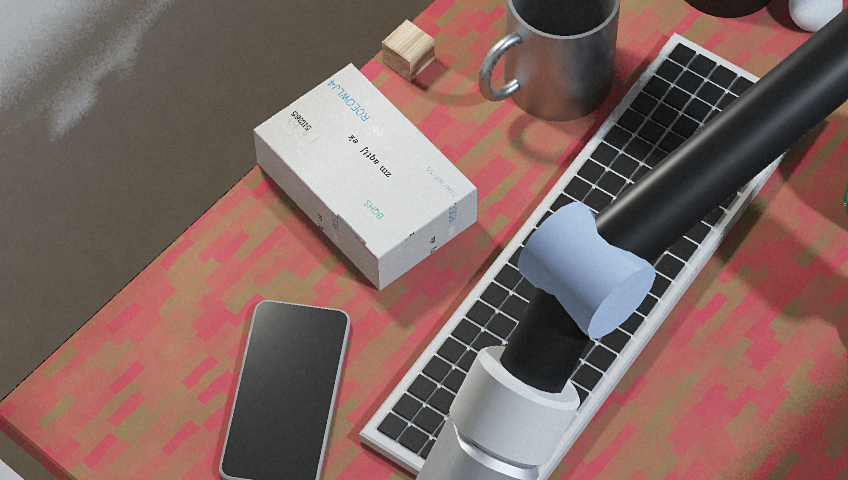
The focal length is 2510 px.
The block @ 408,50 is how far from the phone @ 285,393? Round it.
Approximately 0.3 meters

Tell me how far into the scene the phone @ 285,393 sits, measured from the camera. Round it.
Approximately 1.8 meters

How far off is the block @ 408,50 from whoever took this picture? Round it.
Approximately 2.0 meters

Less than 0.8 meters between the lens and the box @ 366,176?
No

